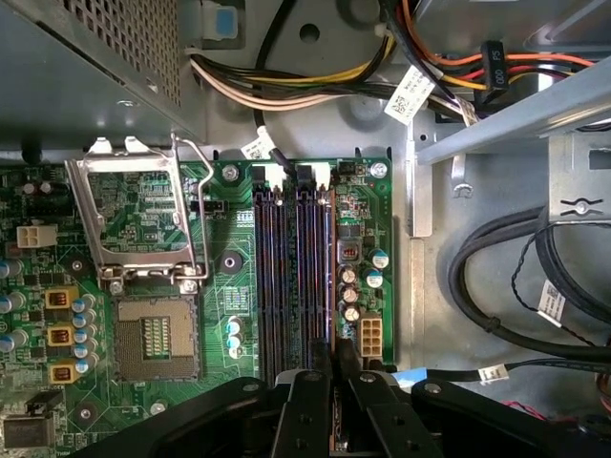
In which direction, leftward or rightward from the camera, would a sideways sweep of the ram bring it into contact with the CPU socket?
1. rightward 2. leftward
2

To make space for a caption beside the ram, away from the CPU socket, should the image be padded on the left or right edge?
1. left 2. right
2

